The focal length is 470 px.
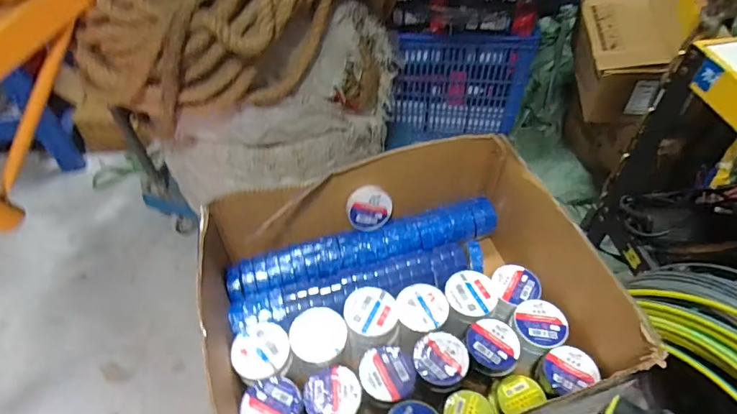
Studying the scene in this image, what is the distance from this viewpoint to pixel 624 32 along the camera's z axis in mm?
1065

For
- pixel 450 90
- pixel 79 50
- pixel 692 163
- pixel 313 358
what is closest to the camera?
pixel 313 358

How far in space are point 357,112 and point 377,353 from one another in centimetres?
59.5

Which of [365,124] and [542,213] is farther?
[365,124]

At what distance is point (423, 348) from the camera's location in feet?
1.892

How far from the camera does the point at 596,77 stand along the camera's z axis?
1076 millimetres

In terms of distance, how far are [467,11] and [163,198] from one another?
3.114ft

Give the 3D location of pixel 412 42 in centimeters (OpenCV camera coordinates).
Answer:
(12.4, -46.2, 130.8)

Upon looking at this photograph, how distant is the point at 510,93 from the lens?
4.504 ft

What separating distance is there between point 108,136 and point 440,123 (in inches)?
42.63

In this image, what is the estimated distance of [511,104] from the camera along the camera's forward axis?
4.583ft

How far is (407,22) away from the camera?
1268mm

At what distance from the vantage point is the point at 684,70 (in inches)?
24.62

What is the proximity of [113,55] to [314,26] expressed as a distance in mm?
351

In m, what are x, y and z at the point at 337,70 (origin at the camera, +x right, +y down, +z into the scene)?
(-0.058, -0.260, 0.889)

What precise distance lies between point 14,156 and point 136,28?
322 millimetres

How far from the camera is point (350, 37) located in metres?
0.860

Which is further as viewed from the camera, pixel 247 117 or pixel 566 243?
pixel 247 117

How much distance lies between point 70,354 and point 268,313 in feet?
2.619

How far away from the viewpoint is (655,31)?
1.048m

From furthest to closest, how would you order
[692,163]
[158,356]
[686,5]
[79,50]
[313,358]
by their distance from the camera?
[158,356] > [692,163] > [79,50] > [686,5] > [313,358]

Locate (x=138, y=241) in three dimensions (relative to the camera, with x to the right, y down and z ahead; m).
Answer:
(-0.635, 0.094, 1.284)
